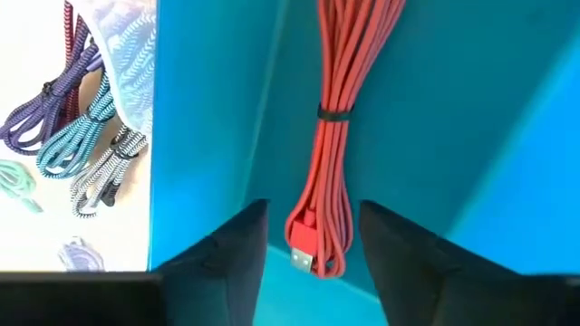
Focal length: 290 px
**Question:** Between the surface at (256,148) and the blue bin at (507,108), what's closest to the camera?
**Answer:** blue bin at (507,108)

**Question:** Between the surface at (492,135) and the surface at (304,234), what's closest to the camera?
**Answer:** surface at (492,135)

**Question:** Between the surface at (511,263) and the surface at (249,289), what's closest to the camera?
**Answer:** surface at (249,289)

**Question:** Distance of the surface at (459,52) from the lens? Use cm. Leave out the unit.
**Answer:** 11.4

